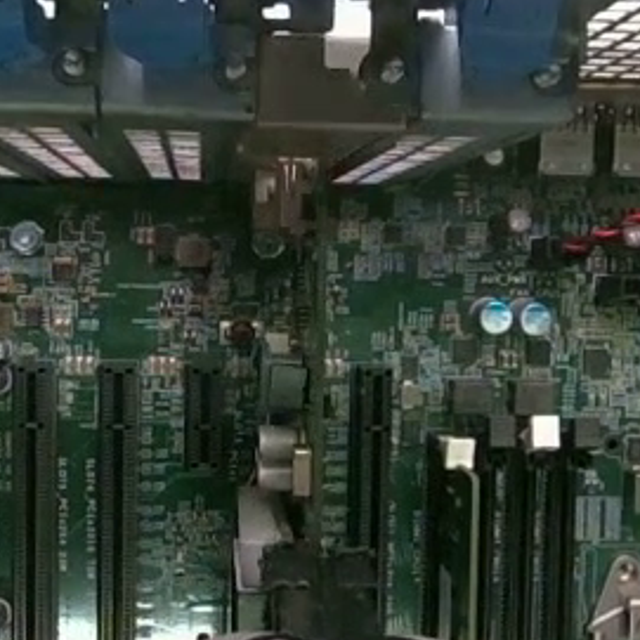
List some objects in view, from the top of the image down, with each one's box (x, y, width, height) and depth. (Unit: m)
blue silver capacitor: [512, 298, 43, 40], 0.225 m
blue silver capacitor: [470, 298, 42, 40], 0.226 m
black PCIe slot: [182, 361, 45, 109], 0.223 m
black PCIe slot: [345, 366, 49, 220], 0.223 m

